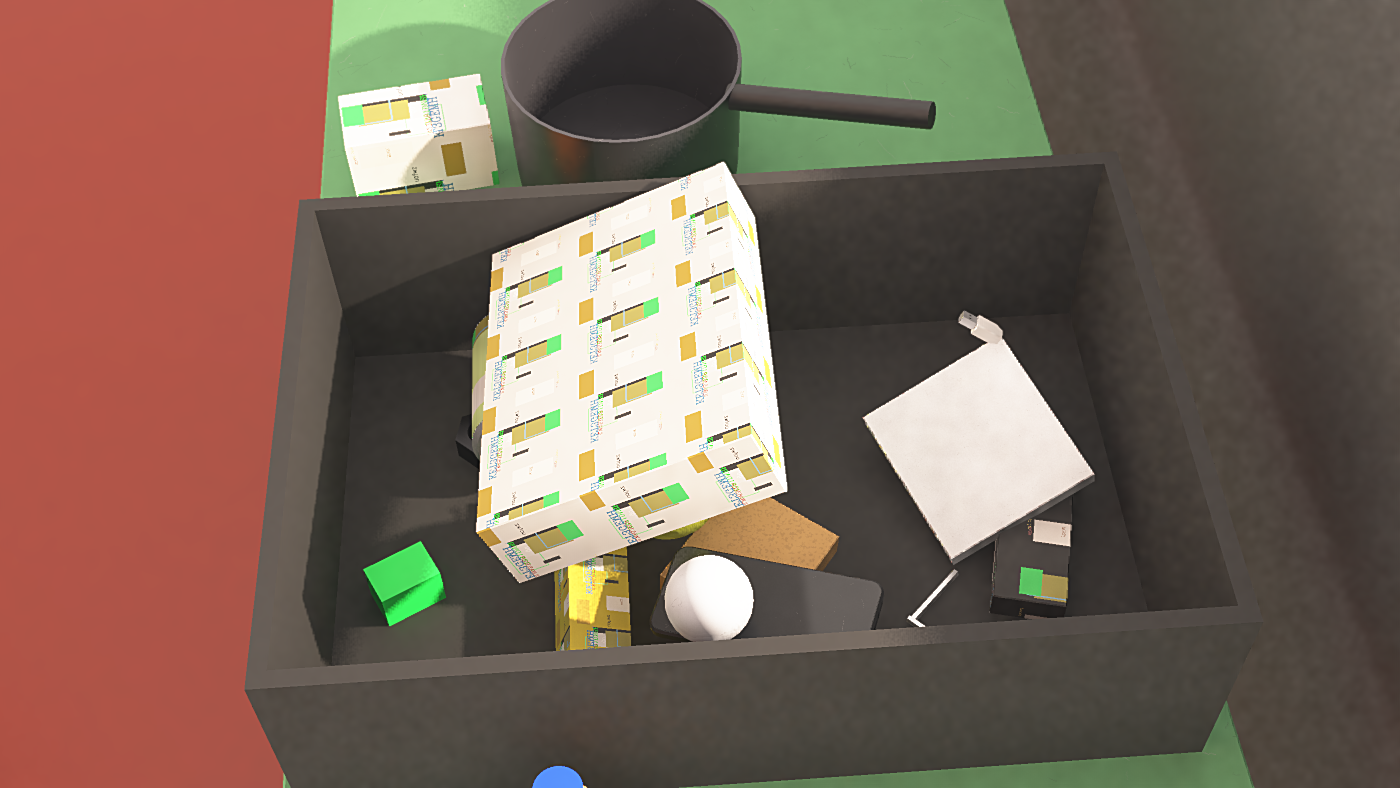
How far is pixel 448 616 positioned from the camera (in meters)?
1.21

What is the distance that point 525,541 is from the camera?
3.499ft

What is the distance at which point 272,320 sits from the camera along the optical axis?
7.910 feet

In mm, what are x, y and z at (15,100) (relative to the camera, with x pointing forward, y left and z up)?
(2707, 1091, 468)

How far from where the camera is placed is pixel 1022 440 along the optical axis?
122.5 centimetres

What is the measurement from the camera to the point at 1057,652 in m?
1.02

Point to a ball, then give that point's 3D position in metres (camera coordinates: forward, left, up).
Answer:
(708, 599), at (1.059, -0.005, -0.128)

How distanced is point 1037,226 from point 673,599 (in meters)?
0.44

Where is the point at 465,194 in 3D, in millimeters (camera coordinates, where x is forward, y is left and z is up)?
(1236, 171, 145)

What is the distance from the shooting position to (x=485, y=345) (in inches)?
49.94

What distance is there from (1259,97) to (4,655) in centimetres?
159.4

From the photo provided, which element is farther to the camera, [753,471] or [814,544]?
[814,544]

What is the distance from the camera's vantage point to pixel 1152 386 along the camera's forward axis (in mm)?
1159

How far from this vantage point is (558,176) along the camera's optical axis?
1399 millimetres

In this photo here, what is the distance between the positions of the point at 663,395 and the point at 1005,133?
0.58 m

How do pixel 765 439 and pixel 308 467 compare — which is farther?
pixel 308 467

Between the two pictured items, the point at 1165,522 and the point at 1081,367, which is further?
the point at 1081,367

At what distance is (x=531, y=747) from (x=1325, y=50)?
0.73 metres
